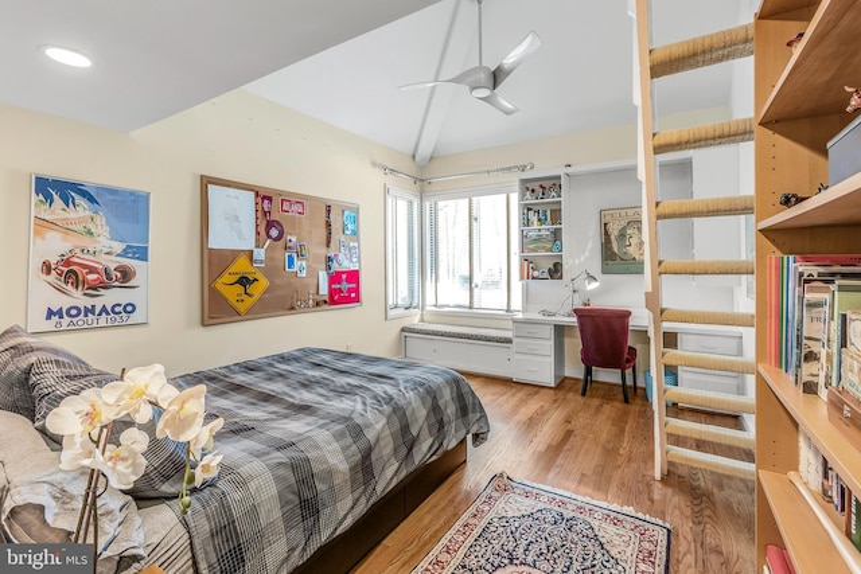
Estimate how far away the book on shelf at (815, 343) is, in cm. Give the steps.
Edge pixels: (816, 280), (810, 394)
Real size: about 28.3 cm
Size in the image = sqrt((816 - 810)^2 + (394 - 280)^2) = 114 px
Focal length: about 390 px
Distance = focal length * real size / size in the image = 390 * 28.3 / 114 = 96.8 cm
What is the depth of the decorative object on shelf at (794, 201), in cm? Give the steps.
Edge pixels: (781, 194), (807, 199)
Real size: about 7.7 cm
Size in the image = sqrt((807 - 781)^2 + (199 - 194)^2) = 26 px
Distance = focal length * real size / size in the image = 390 * 7.7 / 26 = 115.5 cm
